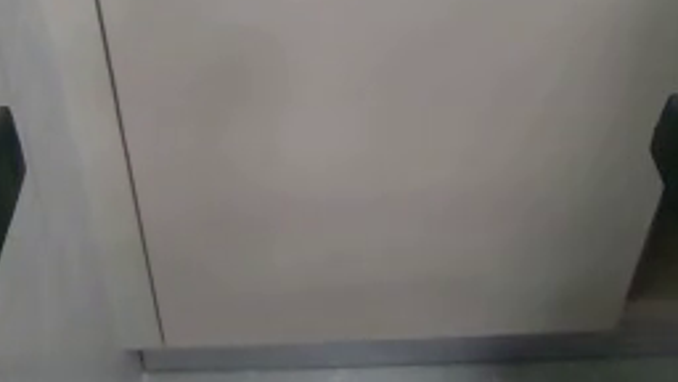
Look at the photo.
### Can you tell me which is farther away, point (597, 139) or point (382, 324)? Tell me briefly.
Point (382, 324), I'd say.

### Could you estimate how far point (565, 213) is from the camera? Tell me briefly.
Its depth is about 27.0 inches.

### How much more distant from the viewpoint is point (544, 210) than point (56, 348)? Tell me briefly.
I'd say 6.0 inches.

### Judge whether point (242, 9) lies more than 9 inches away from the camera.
Yes.

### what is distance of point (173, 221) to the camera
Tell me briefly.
I'd estimate 25.7 inches.

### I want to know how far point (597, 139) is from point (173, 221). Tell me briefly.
About 12.6 inches, straight-line.

